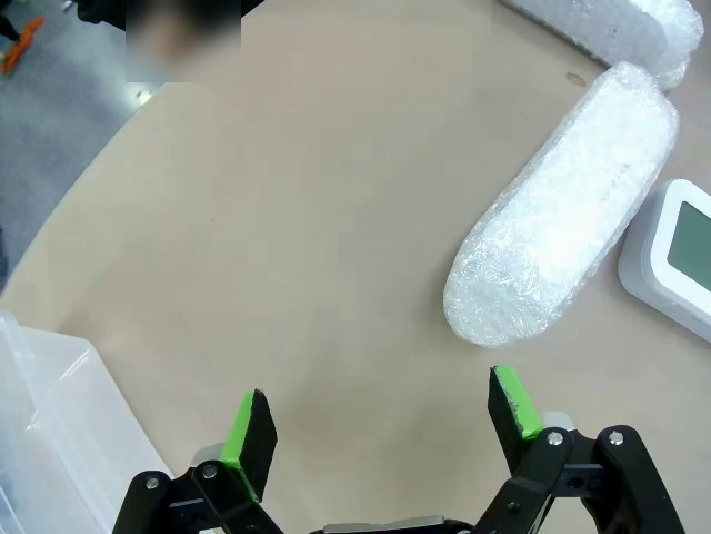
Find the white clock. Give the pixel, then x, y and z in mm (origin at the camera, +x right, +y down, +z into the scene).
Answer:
(678, 261), at (179, -5, 171)

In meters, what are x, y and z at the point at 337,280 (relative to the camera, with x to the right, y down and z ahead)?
(-0.011, 0.006, 0.253)

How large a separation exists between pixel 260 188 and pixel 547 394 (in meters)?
0.232

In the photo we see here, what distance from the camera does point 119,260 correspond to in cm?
28.9

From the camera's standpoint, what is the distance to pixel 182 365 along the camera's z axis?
0.879ft

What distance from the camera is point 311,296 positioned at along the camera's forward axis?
25.5cm

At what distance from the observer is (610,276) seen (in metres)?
0.220

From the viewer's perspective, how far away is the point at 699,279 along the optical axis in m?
0.167

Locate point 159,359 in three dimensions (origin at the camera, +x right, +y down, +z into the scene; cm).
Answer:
(-14.6, 6.6, 27.2)

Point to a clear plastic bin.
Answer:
[44,435]

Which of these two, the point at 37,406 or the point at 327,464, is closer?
the point at 37,406

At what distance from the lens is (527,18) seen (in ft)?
0.815

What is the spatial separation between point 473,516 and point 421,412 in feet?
0.270

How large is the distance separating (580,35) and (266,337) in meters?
0.310

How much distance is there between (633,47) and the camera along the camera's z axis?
7.55 inches

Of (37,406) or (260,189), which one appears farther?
(260,189)

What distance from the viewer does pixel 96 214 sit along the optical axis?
11.81 inches

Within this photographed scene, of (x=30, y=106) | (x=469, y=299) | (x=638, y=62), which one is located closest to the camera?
(x=469, y=299)

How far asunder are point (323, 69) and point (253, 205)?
11.4cm
